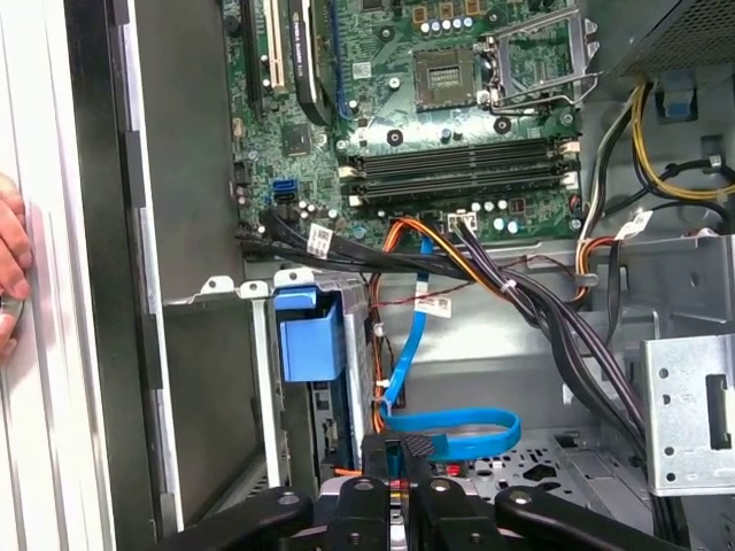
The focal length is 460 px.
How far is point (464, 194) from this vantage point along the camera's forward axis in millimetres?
314

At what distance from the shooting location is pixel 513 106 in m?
0.310

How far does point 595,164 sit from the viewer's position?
30.7 cm

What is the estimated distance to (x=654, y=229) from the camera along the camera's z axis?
0.317 m

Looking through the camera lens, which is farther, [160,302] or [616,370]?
[616,370]

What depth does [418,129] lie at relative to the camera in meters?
0.326

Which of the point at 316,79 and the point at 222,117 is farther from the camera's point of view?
the point at 222,117

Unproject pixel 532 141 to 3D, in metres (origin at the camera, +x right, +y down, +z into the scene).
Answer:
(0.114, -0.094, 0.308)

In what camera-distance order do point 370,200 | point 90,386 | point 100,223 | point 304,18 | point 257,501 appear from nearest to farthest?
point 257,501 < point 100,223 < point 304,18 < point 370,200 < point 90,386

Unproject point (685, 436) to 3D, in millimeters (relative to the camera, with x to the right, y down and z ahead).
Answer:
(123, 60, 172)

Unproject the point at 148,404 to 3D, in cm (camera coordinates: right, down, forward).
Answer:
(-9.0, 5.2, 18.9)

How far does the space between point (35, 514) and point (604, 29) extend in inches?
22.48

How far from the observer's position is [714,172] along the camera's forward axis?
1.015ft

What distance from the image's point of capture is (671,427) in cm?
17.3

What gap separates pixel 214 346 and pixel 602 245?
0.255 meters

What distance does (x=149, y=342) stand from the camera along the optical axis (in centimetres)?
19.0

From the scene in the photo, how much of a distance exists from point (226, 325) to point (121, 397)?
0.127 metres

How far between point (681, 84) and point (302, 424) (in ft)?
1.066

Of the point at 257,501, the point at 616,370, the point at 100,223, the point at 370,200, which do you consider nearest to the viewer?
the point at 257,501

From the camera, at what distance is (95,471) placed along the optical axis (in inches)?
15.10

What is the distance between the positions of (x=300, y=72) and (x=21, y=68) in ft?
0.932

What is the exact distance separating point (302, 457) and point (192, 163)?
0.171m

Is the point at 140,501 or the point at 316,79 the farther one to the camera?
the point at 316,79
